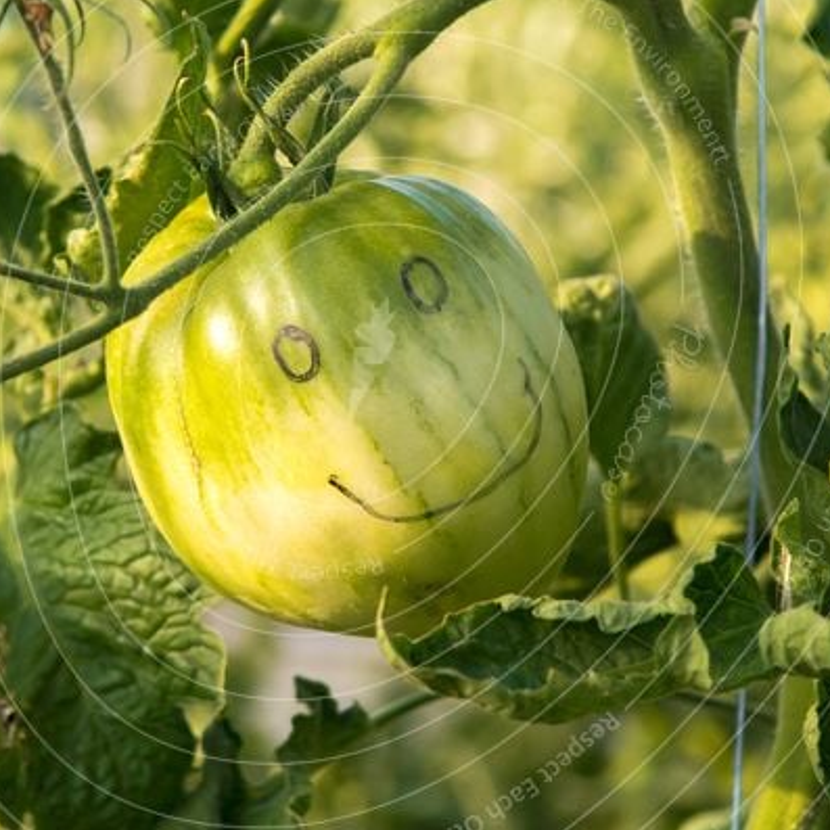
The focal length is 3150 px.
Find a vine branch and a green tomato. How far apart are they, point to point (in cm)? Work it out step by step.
Vine branch: at (61, 97), depth ~ 49.0 cm
Green tomato: at (354, 410), depth ~ 51.8 cm
Gap across the image ~ 6.6 cm
Depth gap = 51.8 - 49.0 = 2.8 cm
Total distance = sqrt(gap across the image**2 + depth gap**2) = sqrt(6.6**2 + 2.8**2) = 7.2 cm
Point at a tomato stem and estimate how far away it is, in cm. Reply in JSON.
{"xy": [325, 153], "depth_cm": 50.5}
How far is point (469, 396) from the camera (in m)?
0.523
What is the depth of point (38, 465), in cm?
63.5
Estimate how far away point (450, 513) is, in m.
0.526
